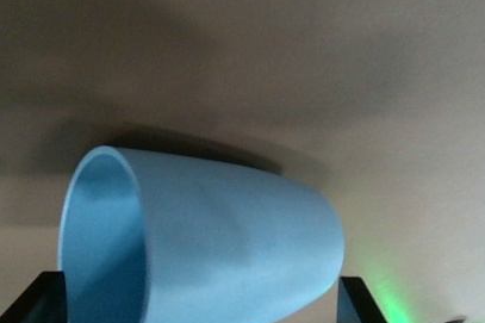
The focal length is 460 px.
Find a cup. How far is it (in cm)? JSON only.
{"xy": [186, 253], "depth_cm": 14.0}
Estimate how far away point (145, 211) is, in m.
0.138
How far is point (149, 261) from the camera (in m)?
0.131
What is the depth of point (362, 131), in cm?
22.1
